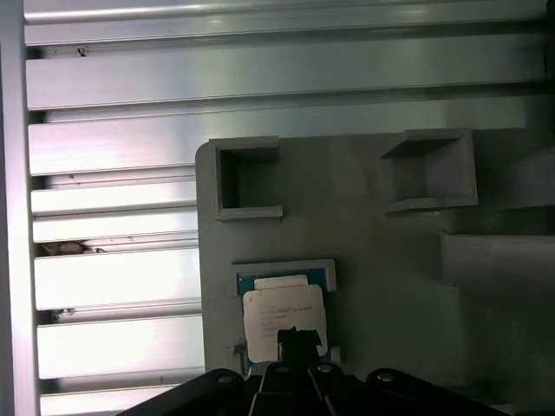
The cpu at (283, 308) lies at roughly 0.182 m from the camera.
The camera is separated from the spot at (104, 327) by 0.200 m.
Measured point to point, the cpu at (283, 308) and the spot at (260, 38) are 0.162 m apart.
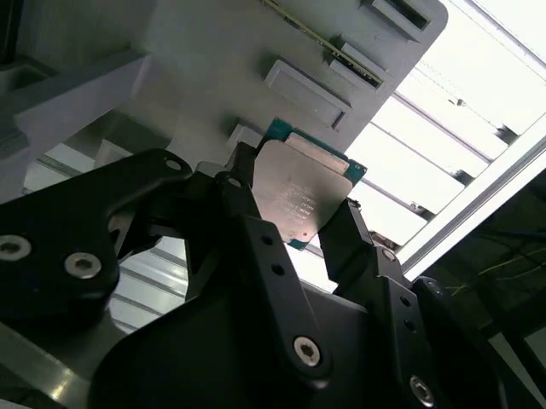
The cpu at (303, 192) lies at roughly 0.143 m from the camera.
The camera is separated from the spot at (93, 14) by 0.199 m.
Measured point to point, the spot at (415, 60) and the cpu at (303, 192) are 0.128 m apart.
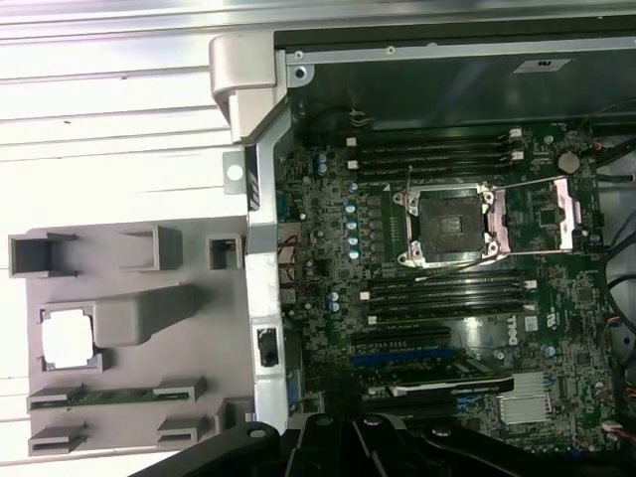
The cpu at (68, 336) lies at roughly 0.347 m from the camera.
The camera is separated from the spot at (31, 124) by 0.375 m.
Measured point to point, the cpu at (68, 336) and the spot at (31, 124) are 0.207 m apart.
